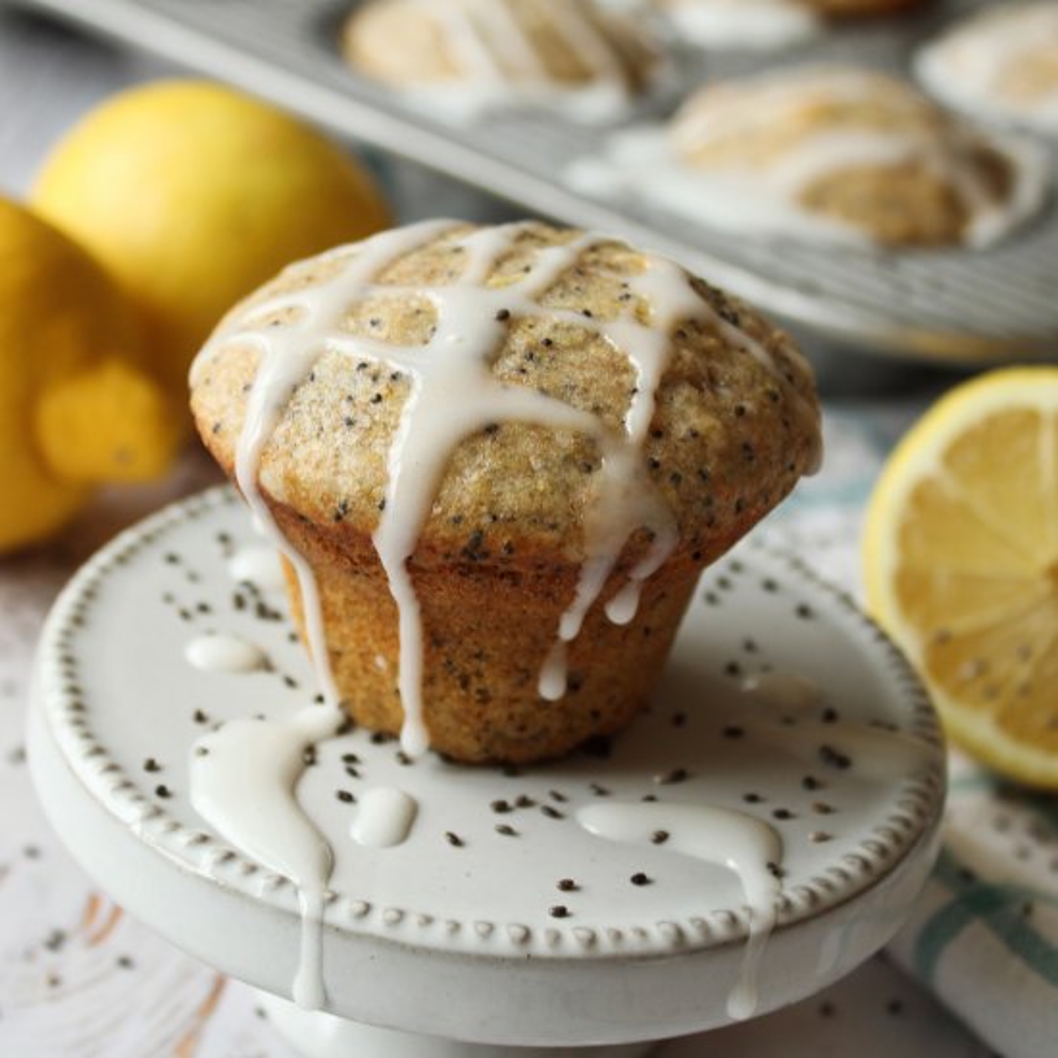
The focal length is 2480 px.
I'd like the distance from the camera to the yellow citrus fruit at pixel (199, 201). Looks like 44.8 centimeters.
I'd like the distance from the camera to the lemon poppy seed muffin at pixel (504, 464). Looks like 29.3 centimeters.
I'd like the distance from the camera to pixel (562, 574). Looks like 29.8 centimeters.
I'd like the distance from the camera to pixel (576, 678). Looks like 32.1 centimeters.
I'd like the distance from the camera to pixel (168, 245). Looks like 44.6 centimeters.
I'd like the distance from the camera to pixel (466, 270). Looks like 31.5 centimeters.
